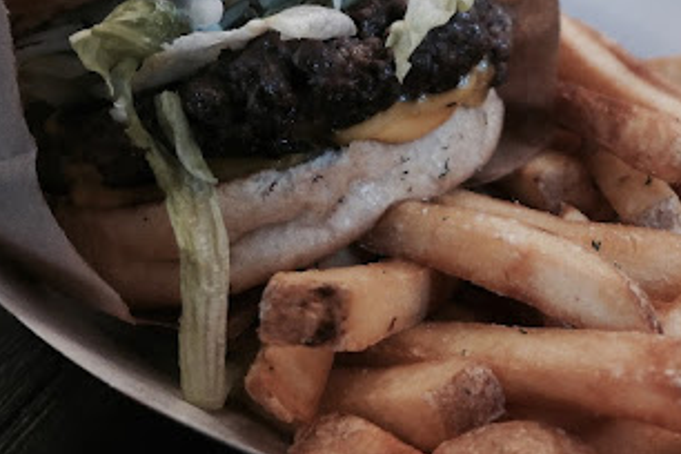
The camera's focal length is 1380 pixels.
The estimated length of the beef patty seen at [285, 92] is 4.1 in.
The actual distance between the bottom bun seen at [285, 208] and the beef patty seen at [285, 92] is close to 1.0 in.
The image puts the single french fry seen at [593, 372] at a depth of 9.7 in.
